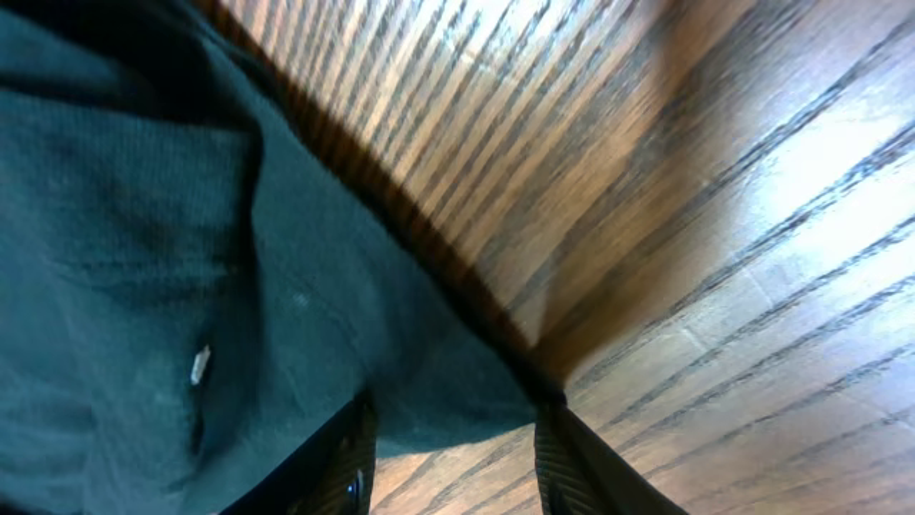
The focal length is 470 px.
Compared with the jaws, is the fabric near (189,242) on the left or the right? left
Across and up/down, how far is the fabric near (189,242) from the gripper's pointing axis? 0.053 m to the left, then 0.035 m up
